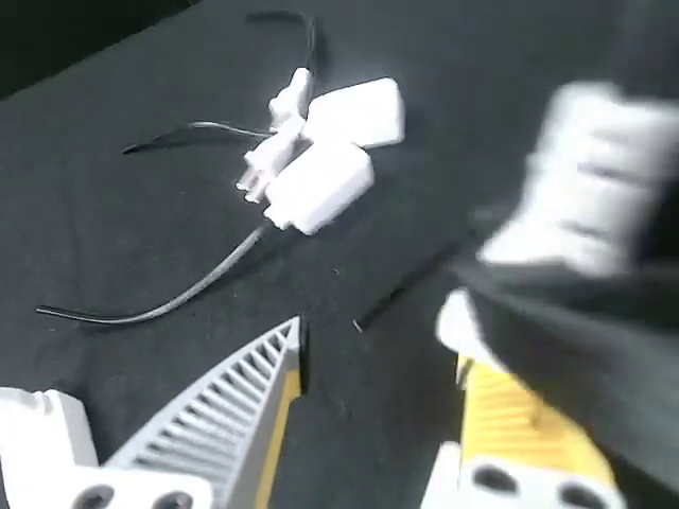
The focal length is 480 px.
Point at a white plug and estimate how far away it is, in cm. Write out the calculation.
Position in the image: (321, 182)
Edges: (274, 223), (361, 148)
Apparent size = √((361 - 274)² + (223 - 148)²) = 115 px
Physical size ≈ 6.2 cm
Depth = focal length × physical size / apparent size = 480 × 6.2 / 115 = 25.9 cm
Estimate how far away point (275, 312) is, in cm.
23.8
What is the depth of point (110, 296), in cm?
26.7
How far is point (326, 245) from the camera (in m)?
0.254
